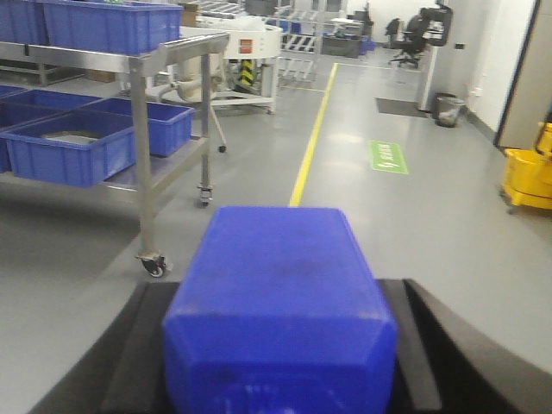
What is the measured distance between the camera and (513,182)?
103.42 inches

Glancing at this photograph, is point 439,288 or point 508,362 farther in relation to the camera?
point 439,288

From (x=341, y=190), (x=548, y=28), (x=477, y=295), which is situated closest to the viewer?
(x=477, y=295)

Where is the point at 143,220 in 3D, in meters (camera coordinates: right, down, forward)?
(-0.510, 0.111, 1.676)

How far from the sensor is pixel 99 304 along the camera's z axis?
63.38 inches

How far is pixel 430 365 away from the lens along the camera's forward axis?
97 mm

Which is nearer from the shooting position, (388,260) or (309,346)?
(309,346)

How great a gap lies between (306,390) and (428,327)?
43mm

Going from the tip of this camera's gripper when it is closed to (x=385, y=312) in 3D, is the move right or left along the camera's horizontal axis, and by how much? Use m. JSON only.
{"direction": "right", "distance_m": 0.022}

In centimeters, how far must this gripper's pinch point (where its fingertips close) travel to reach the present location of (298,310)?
4.5

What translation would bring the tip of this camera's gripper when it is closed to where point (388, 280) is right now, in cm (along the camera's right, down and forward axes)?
(3.2, -0.5, 0.1)

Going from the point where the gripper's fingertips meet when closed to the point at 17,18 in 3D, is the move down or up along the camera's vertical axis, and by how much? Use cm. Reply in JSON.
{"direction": "up", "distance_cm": 63.5}

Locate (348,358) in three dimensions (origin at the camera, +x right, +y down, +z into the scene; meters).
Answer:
(0.012, 0.026, 0.067)

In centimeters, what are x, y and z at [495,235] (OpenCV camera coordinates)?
(119.8, 23.8, 232.9)

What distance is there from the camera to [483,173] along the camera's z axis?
318.5 centimetres

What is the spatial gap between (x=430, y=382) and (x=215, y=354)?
5.1cm

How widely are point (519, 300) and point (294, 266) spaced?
6.796ft

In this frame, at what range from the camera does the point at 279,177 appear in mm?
2845

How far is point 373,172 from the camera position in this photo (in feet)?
9.96

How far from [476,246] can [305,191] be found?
99.7cm

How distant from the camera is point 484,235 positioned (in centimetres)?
233.0

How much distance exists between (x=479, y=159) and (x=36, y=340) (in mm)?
3286

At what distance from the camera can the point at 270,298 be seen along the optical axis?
0.08 m

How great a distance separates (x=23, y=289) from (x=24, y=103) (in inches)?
36.55

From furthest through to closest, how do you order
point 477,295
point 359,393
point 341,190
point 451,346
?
point 341,190 → point 477,295 → point 451,346 → point 359,393

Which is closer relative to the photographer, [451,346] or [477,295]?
[451,346]

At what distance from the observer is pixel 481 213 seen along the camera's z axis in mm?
2572
